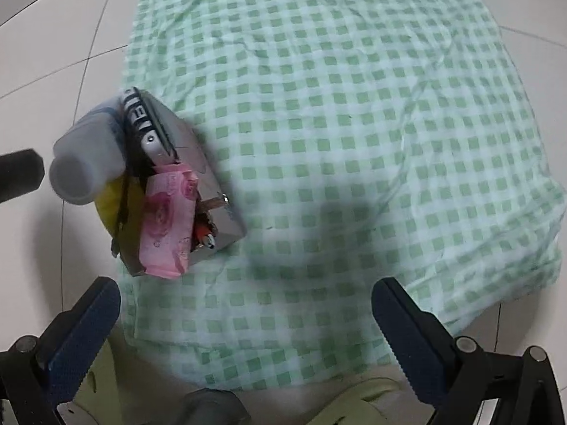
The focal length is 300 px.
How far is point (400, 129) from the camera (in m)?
0.30
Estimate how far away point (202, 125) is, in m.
0.35
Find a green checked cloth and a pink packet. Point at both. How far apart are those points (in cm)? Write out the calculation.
Green checked cloth: at (349, 87), depth ≈ 31.8 cm
Pink packet: at (171, 191), depth ≈ 22.1 cm
Difference in the image plane ≈ 21.6 cm
Depth difference = 31.8 − 22.1 = 9.7 cm
Distance = √(difference in the image plane² + depth difference²) = √(21.6² + 9.7²) = 23.7 cm
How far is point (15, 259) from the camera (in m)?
0.40
